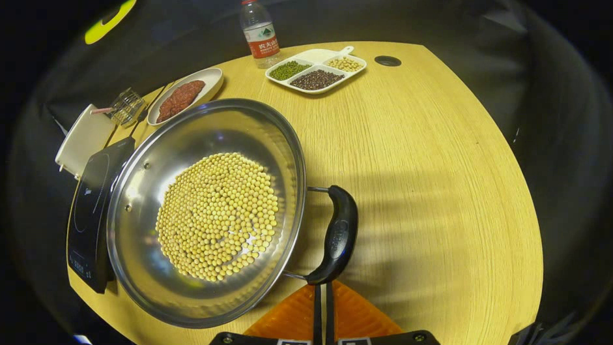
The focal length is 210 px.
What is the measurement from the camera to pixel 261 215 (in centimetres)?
20.7

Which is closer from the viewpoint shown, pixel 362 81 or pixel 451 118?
pixel 451 118

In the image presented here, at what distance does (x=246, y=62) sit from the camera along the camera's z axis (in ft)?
1.528

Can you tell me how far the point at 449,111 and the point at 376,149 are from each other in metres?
0.154

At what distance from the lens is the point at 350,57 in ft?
1.146

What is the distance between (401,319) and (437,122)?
274 mm

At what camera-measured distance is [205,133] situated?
0.846 feet

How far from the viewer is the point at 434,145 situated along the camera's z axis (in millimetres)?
221

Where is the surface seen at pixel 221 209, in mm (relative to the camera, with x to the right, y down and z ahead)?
(-99, 45, 222)

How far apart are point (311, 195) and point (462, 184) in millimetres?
173

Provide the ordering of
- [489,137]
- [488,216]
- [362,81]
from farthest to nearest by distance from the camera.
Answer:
[362,81]
[489,137]
[488,216]

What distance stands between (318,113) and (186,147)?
0.198 m

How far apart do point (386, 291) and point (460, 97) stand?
13.87 inches

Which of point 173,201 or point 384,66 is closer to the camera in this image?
point 173,201

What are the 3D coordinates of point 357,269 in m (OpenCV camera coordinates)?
(0.046, 0.099, 0.166)

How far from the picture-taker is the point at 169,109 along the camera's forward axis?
373mm

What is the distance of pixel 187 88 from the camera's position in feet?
1.309

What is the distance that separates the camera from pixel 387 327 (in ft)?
0.222

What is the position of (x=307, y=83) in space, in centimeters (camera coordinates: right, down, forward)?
(0.0, -16.9, 31.9)

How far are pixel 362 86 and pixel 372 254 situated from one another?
0.287 meters

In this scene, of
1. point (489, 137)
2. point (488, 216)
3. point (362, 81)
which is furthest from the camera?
point (362, 81)

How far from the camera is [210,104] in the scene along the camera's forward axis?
0.781 feet
